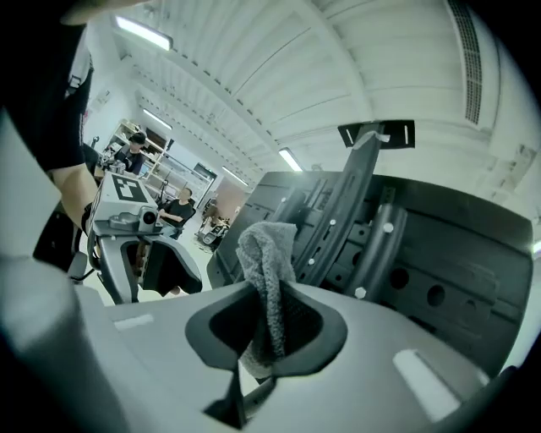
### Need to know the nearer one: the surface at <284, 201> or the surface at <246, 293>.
surface at <246, 293>

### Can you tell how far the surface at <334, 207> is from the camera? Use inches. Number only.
10.2

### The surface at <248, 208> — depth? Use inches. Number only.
27.5

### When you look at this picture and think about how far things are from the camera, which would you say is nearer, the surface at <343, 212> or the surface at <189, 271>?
surface at <189, 271>

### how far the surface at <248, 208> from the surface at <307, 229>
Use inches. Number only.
18.4

